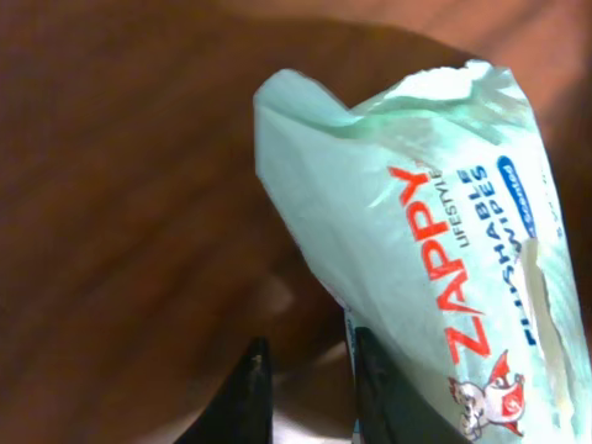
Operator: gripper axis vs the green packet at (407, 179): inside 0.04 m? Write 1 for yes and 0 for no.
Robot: 0
